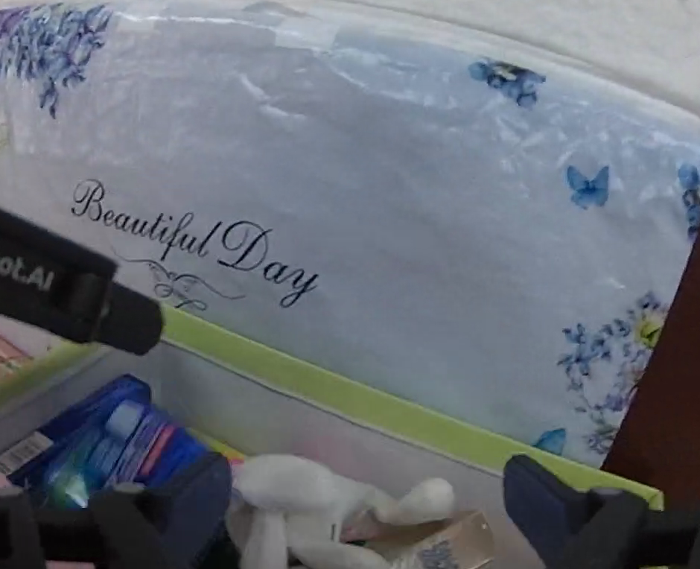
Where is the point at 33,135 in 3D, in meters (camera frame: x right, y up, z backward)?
(-0.207, 0.101, -0.311)

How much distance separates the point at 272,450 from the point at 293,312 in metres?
0.075

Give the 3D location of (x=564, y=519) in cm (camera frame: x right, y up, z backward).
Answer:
(4.2, -4.6, -9.7)

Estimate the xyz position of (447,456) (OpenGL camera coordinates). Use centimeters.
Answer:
(4.4, -7.8, -24.1)

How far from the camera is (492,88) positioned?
0.689 feet

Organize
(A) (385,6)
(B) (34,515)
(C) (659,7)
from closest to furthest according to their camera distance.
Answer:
(B) (34,515)
(C) (659,7)
(A) (385,6)

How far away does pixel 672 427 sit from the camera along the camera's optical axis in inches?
8.25

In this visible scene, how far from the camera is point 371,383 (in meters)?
0.259

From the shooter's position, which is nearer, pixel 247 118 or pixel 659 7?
pixel 659 7

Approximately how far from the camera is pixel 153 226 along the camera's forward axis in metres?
0.289

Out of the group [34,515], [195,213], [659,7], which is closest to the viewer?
[34,515]

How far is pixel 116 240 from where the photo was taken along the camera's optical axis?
11.92 inches

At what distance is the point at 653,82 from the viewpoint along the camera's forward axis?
202 millimetres

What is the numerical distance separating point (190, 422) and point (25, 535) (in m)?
0.235

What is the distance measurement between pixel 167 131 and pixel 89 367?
12.6 cm

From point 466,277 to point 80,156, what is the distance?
9.20 inches

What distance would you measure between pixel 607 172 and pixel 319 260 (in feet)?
0.434

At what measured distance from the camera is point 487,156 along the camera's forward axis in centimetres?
21.6

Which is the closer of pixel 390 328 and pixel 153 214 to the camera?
pixel 390 328

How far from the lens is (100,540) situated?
0.075 meters

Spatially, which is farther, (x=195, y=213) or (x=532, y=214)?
(x=195, y=213)

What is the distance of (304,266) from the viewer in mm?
259
